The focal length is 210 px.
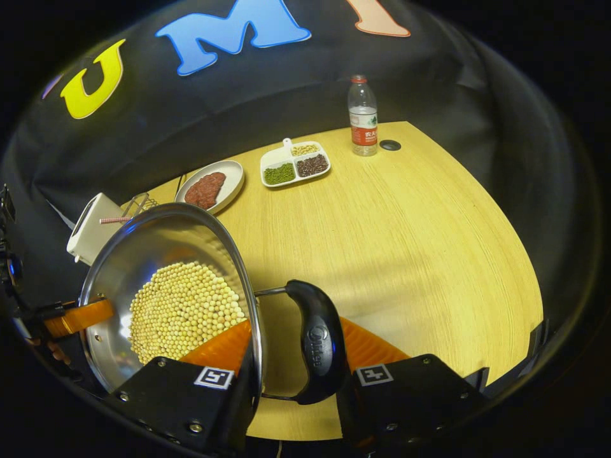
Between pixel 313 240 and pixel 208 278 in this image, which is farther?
pixel 313 240

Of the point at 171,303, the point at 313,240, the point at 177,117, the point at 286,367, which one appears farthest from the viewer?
the point at 177,117

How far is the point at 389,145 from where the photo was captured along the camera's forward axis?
0.447m

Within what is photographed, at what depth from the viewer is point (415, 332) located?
0.677 ft

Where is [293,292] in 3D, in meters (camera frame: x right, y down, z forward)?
(-0.006, 0.039, 0.107)

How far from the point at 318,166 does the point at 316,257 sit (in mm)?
235

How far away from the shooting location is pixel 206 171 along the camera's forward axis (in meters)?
0.521

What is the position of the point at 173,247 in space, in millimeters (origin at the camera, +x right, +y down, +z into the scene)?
(-149, 24, 197)

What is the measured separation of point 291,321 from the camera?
0.840 feet

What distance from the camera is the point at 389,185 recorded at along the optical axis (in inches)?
14.50

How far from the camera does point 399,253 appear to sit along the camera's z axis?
283 millimetres

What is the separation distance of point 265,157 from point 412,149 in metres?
0.380

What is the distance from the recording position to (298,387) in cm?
19.0

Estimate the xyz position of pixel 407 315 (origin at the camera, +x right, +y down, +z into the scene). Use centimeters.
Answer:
(13.8, 12.8, 22.4)

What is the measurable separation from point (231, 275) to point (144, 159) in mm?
636

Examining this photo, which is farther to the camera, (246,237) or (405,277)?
(246,237)

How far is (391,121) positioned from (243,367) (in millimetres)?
711

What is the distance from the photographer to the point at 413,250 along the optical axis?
279 millimetres

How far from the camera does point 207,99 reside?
38.2cm

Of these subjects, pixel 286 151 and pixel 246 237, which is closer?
pixel 246 237

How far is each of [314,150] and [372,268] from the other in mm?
353

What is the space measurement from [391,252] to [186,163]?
642 millimetres

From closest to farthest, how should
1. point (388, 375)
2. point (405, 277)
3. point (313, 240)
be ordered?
point (388, 375) < point (405, 277) < point (313, 240)
